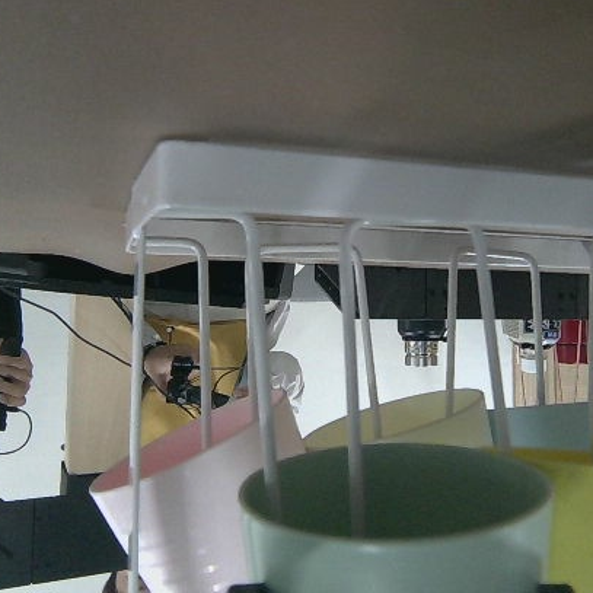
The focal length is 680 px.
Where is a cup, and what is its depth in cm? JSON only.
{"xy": [456, 516], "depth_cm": 17.3}
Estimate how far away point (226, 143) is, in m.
0.146
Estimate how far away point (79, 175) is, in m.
0.186
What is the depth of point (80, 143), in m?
0.148
